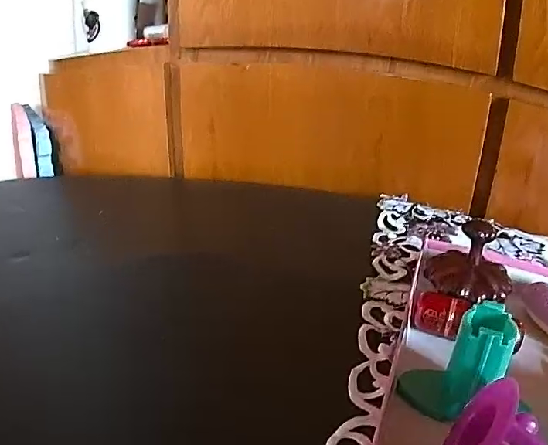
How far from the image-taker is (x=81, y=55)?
2.180 feet

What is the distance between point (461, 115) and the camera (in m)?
0.501

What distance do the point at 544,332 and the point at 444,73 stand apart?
0.316 meters

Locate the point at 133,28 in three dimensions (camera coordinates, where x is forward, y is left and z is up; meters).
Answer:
(0.682, 0.213, 0.318)

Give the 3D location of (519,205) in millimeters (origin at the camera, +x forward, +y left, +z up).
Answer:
(513, -285, 36)

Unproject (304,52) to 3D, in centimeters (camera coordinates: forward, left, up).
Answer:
(53.2, -3.3, 20.2)

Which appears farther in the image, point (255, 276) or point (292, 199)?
point (292, 199)

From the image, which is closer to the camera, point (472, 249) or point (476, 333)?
point (476, 333)

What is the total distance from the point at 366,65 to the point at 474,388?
408mm

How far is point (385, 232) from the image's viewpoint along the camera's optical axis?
1.442 ft

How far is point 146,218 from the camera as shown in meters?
0.485

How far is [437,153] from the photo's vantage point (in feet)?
1.730

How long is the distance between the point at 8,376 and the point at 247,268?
7.75 inches

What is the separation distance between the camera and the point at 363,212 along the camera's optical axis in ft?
1.604

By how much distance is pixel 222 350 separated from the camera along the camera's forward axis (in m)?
0.279

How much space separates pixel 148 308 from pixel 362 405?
16.8 centimetres

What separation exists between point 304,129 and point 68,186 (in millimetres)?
320

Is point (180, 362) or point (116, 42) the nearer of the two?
point (180, 362)

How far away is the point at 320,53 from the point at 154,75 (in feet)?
0.694

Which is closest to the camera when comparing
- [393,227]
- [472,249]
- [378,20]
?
[472,249]

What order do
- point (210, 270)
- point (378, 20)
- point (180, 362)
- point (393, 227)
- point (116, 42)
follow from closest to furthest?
point (180, 362)
point (210, 270)
point (393, 227)
point (378, 20)
point (116, 42)

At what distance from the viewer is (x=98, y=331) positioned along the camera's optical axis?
11.83 inches

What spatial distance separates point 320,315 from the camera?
0.313 m
